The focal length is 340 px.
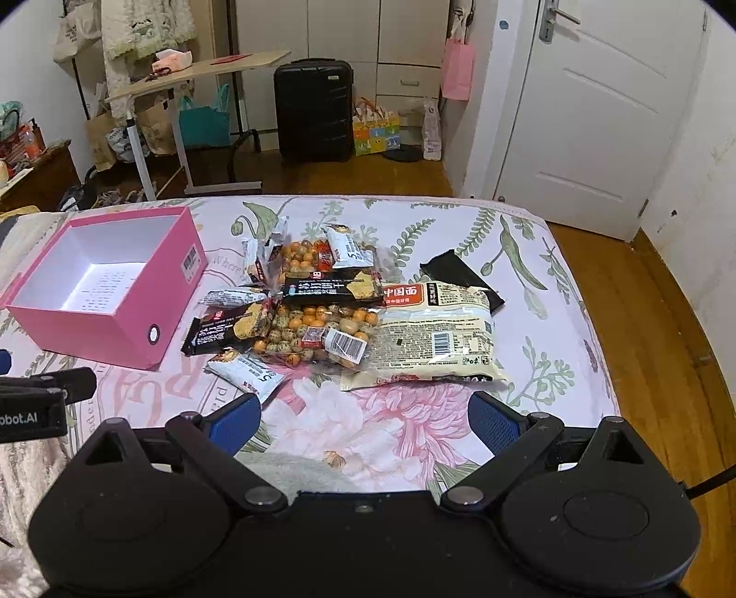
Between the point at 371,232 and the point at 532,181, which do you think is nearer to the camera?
the point at 371,232

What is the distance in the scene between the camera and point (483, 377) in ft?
1.11

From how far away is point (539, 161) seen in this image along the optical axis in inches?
46.05

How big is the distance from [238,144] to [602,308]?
1766 millimetres

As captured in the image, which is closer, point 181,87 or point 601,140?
point 601,140

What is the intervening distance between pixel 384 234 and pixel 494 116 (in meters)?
0.95

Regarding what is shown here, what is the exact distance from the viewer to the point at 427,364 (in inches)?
13.51

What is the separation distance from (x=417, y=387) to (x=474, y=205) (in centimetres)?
41.1

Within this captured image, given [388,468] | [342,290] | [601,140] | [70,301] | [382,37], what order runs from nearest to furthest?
[388,468] → [342,290] → [70,301] → [601,140] → [382,37]

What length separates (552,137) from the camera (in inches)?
42.32

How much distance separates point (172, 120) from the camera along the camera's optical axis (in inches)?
43.39

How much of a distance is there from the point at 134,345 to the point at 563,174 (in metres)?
1.55

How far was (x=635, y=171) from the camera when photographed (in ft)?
3.51

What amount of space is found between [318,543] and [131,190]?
1.99 m

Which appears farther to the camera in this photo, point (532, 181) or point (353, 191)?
point (353, 191)

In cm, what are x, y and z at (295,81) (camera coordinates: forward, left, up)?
(126.5, 30.9, 108.5)

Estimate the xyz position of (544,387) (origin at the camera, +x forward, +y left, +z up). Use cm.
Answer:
(36.5, -21.7, -8.1)

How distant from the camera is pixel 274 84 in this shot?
127.7 centimetres

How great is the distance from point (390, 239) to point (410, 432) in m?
0.31

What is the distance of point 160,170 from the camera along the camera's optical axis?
4.793 feet

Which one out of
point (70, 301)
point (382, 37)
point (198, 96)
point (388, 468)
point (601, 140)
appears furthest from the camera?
point (198, 96)

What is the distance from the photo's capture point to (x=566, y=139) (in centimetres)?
106.3

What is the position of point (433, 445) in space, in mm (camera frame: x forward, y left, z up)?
(322, -70, -125)
